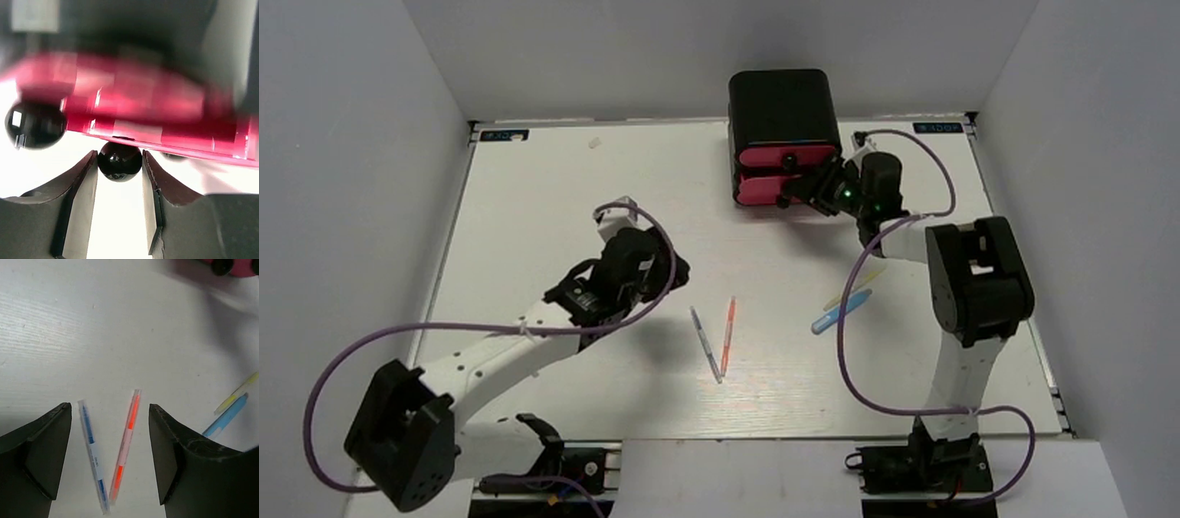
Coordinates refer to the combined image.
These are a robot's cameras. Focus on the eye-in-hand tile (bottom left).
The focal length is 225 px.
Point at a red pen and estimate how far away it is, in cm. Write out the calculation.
Position in the image: (127, 450)
Opposite edges: (111, 504), (138, 389)
Span in the image = √((138 - 111)² + (504 - 389)²) = 118 px
Real span ≈ 15.4 cm
Distance from the camera = focal length · real span / span in the image = 225 · 15.4 / 118 = 29.4 cm
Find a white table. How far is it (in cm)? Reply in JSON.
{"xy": [25, 319], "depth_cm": 23.1}
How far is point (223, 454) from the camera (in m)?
0.07
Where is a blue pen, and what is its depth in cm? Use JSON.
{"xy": [93, 458], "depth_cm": 27.0}
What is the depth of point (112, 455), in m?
0.29
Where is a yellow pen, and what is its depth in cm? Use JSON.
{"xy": [238, 391], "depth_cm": 41.1}
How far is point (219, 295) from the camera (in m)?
0.38
